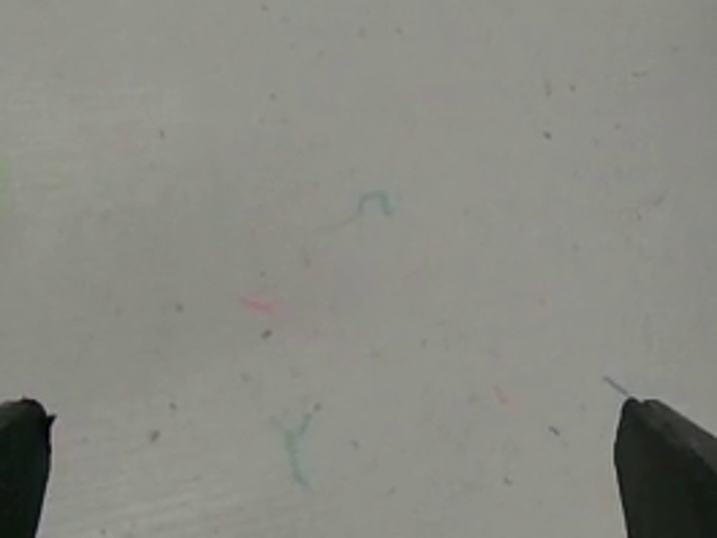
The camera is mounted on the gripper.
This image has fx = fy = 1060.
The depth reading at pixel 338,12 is 15 in.
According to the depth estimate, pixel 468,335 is 16 in from the camera.
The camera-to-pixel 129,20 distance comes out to 13 in.
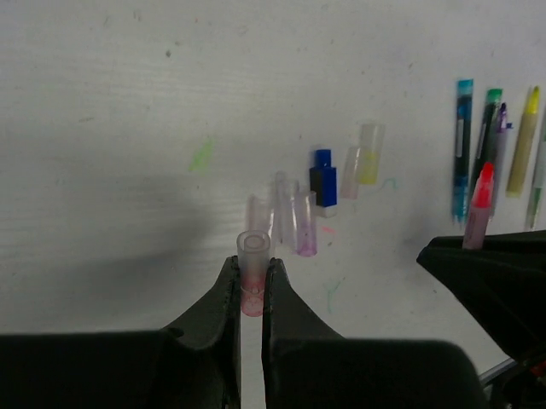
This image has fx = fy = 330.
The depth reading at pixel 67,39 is 5 in.
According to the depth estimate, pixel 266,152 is 7 in from the camera.
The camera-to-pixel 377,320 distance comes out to 10 in.
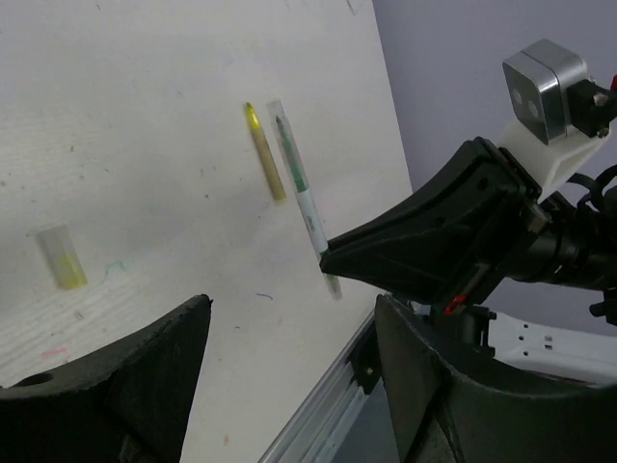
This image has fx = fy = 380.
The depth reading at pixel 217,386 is 13 in.
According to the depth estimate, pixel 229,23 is 14 in from the camera.
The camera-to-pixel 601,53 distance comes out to 21 in.
